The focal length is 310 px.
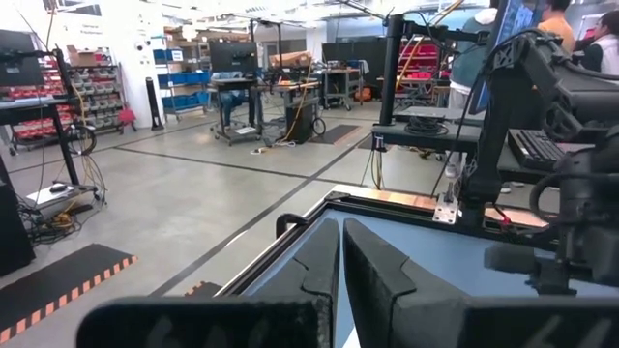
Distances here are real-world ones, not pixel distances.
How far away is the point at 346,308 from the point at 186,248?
2.272 metres

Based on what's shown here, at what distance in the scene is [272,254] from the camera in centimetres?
67.3

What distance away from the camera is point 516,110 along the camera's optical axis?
57.5 centimetres

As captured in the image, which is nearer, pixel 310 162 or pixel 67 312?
pixel 67 312

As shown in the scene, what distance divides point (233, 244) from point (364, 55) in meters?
5.767

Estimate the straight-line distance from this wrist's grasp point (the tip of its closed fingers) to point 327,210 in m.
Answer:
0.786

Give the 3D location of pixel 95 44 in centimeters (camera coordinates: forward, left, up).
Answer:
(574.4, 402.8, 245.4)

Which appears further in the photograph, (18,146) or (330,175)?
(18,146)

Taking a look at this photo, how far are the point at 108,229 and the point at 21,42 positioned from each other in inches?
68.69

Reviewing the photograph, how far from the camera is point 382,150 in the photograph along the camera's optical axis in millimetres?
1313

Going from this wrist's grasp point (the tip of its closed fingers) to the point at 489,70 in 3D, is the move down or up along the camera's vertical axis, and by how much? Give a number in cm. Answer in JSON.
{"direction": "up", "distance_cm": 21.9}

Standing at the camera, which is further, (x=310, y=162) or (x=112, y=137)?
(x=112, y=137)

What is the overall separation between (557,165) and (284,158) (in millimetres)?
4529

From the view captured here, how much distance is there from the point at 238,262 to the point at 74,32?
19.142 ft

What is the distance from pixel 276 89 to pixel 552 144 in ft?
16.648

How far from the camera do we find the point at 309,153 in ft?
16.392

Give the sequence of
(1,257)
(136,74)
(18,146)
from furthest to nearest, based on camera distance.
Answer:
1. (136,74)
2. (18,146)
3. (1,257)

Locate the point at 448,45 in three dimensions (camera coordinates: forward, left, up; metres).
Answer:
(1.231, -0.537, 0.520)

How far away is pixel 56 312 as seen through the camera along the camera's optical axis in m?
1.853

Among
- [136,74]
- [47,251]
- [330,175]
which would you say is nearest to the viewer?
[47,251]

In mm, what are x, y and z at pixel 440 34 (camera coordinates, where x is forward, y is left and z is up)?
(1178, -485, 542)

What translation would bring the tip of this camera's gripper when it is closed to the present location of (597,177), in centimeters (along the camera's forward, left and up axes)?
(18.6, -26.1, 1.9)

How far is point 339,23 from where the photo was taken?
656.6cm

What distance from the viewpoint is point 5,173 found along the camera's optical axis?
9.002ft

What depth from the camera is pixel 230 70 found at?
5.365m

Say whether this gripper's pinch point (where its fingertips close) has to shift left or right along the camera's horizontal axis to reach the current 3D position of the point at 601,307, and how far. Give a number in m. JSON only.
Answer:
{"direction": "right", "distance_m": 0.022}

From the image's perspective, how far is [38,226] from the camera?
2.772 meters
